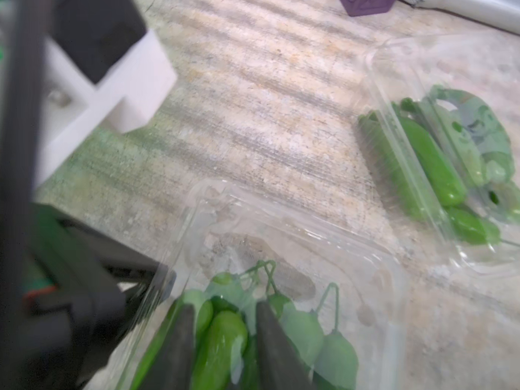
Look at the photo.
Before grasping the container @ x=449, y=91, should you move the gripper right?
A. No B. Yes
B.
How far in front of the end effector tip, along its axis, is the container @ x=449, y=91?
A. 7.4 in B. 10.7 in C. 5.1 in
A.
